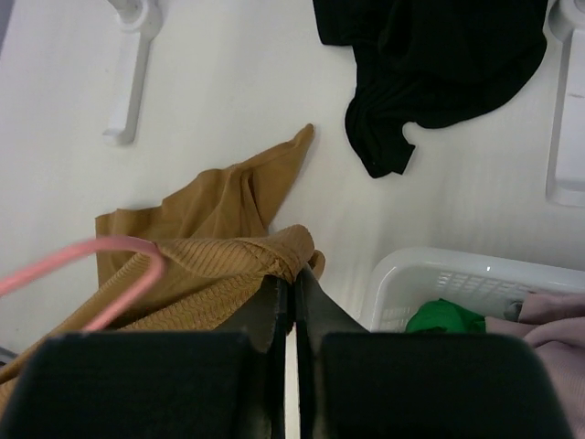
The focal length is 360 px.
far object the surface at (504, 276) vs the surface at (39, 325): surface at (39, 325)
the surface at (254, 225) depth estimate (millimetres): 398
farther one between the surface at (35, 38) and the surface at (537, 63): surface at (35, 38)
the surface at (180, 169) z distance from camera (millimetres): 456
